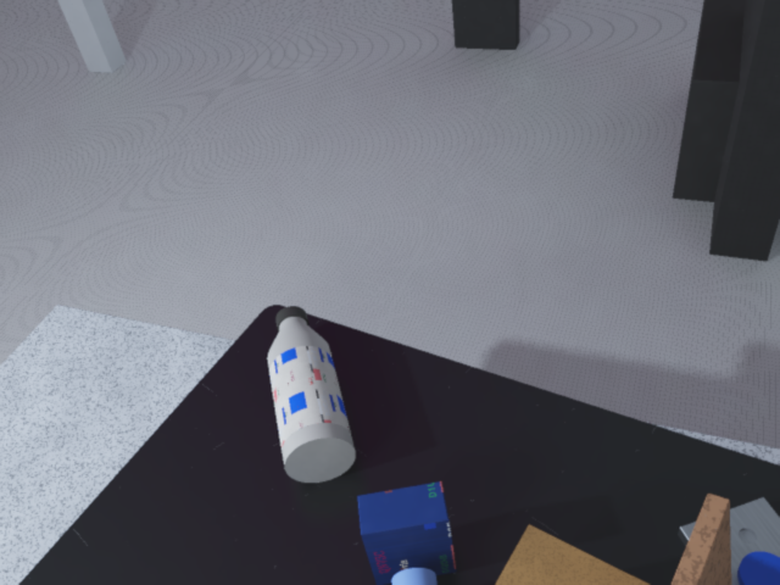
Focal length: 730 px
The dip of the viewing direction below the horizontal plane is 43°.
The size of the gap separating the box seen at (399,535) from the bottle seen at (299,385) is 2.7 inches.
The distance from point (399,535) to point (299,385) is 6.5 inches.
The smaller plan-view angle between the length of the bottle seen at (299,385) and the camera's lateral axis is 76°.
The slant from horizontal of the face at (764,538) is 0°.
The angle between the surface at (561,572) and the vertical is 90°.
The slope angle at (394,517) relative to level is 0°.
